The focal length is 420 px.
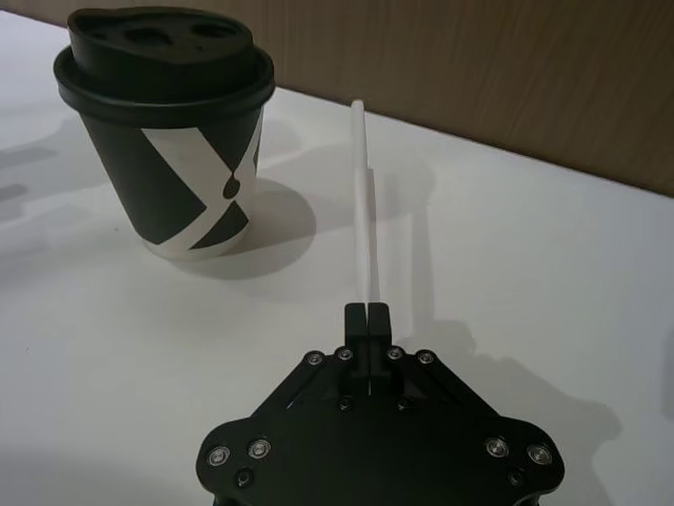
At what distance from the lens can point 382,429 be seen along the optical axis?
0.110m

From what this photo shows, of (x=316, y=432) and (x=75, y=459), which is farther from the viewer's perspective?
(x=75, y=459)

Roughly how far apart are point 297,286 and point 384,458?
0.426 feet

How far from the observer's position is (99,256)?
222mm

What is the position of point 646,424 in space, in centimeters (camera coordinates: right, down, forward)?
(14.3, 8.0, 19.0)

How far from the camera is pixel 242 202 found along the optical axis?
0.712 feet

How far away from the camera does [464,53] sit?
12.62 inches

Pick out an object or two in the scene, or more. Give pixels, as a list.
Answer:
- straw (365, 211)

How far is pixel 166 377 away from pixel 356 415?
10.2 centimetres

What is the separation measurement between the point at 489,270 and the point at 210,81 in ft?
0.597

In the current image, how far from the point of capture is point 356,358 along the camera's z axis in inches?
5.92

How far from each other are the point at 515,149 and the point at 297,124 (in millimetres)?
187

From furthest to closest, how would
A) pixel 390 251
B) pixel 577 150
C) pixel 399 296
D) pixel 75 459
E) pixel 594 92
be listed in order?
pixel 577 150 → pixel 594 92 → pixel 390 251 → pixel 399 296 → pixel 75 459

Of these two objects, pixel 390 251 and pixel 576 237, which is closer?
pixel 390 251

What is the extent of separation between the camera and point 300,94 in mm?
391

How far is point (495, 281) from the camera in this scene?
0.241 m

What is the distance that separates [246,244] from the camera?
242mm

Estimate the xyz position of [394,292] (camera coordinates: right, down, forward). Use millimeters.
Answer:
(31, 22, 227)
